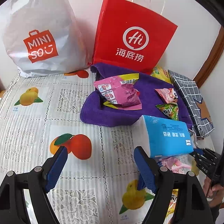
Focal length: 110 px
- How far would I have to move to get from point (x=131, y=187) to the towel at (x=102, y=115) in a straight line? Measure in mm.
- approx. 158 millimetres
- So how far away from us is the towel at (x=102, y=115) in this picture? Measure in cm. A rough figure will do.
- approx. 21 centimetres
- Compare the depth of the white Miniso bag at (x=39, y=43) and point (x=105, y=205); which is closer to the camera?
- point (x=105, y=205)
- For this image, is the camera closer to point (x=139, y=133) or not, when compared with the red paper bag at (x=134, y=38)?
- yes
